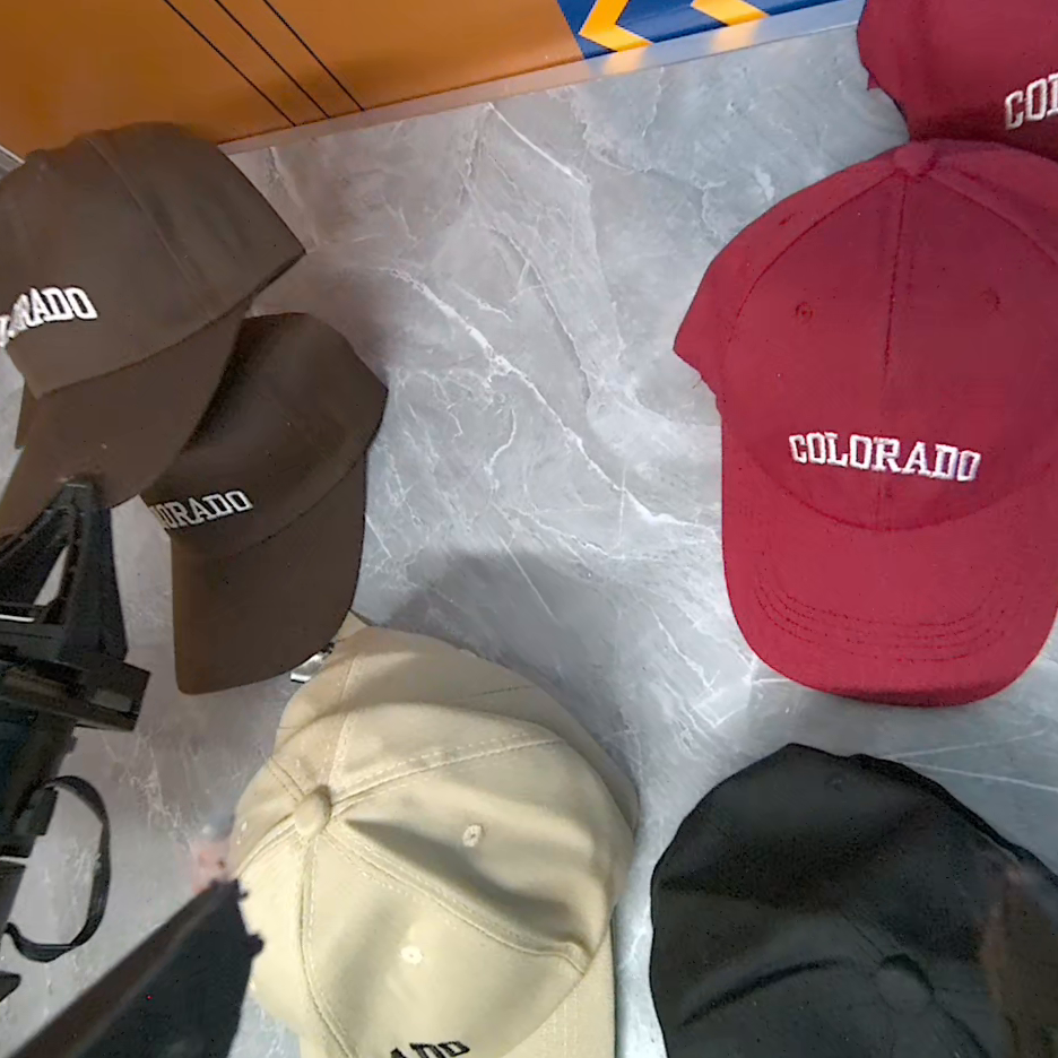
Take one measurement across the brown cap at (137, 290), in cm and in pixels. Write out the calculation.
Physical size: about 19.6 cm
Opposite edges: (128, 126), (149, 483)
Size in the image = sqrt((149 - 128)^2 + (483 - 126)^2) = 358 px
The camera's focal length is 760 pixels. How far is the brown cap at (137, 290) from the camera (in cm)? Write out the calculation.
Depth = focal length * physical size / size in the image = 760 * 19.6 / 358 = 41.6 cm
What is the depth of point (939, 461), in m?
0.317
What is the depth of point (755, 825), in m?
0.316
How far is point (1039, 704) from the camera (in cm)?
34.1
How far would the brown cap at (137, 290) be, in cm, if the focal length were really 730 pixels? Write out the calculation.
Depth = focal length * physical size / size in the image = 730 * 19.6 / 358 = 40.0 cm
